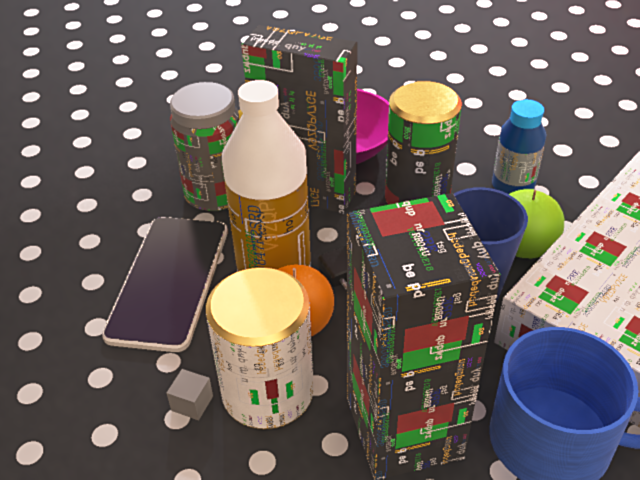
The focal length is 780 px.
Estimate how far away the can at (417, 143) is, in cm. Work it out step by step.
Actual size ≈ 6.4 cm
Edge pixels: (387, 142), (456, 145)
Size in pixels = √((456 - 387)² + (145 - 142)²) = 69 px
Distance from the camera = focal length · actual size / size in pixels = 780 · 6.4 / 69 = 72.3 cm
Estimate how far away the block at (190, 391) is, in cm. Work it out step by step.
Actual size ≈ 3.4 cm
Edge pixels: (182, 414), (197, 374)
Size in pixels = √((197 - 182)² + (414 - 374)²) = 43 px
Distance from the camera = focal length · actual size / size in pixels = 780 · 3.4 / 43 = 61.7 cm
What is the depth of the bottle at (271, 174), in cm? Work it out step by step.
Actual size ≈ 6.6 cm
Edge pixels: (224, 177), (306, 172)
Size in pixels = √((306 - 224)² + (177 - 172)²) = 82 px
Distance from the camera = focal length · actual size / size in pixels = 780 · 6.6 / 82 = 62.8 cm
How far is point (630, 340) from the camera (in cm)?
58.4
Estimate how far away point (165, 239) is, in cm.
74.9
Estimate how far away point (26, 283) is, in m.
0.722
